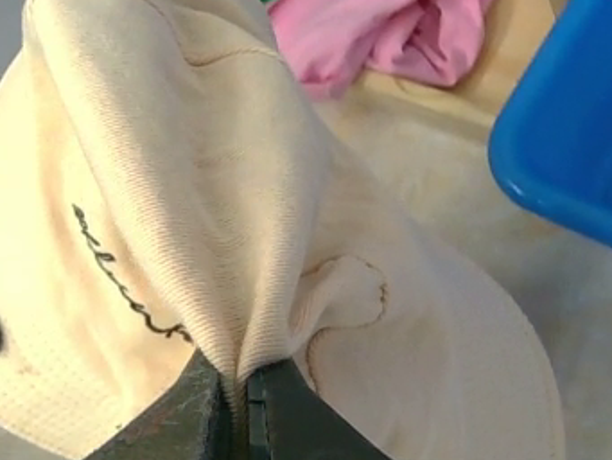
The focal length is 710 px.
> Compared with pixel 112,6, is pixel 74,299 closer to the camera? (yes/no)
No
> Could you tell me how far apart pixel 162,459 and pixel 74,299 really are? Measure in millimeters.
153
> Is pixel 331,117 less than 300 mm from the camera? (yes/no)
No
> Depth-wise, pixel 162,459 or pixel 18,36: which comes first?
pixel 162,459
